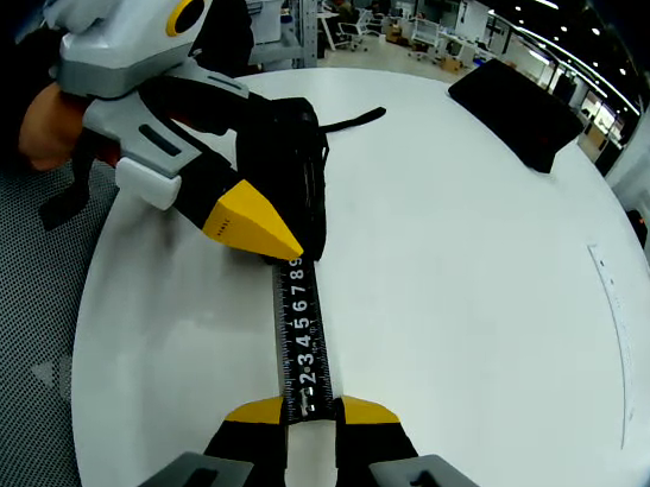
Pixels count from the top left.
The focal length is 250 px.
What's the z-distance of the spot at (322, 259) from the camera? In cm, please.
16.8 cm
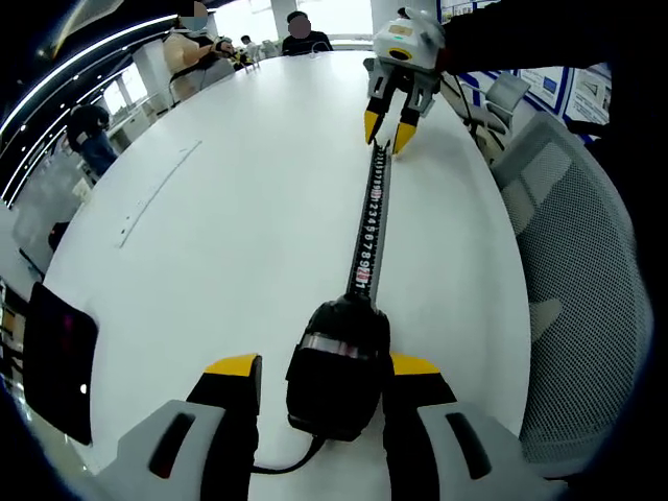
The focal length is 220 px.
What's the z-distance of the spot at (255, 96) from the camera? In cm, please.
53.5 cm
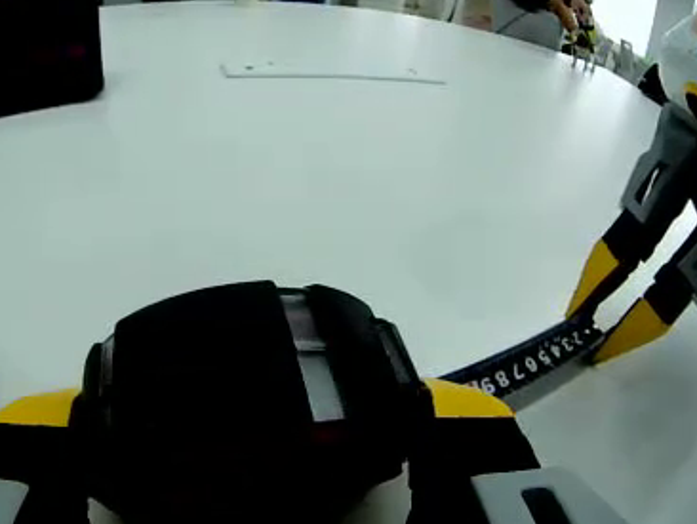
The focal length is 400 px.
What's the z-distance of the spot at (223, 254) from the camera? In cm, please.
20.8 cm
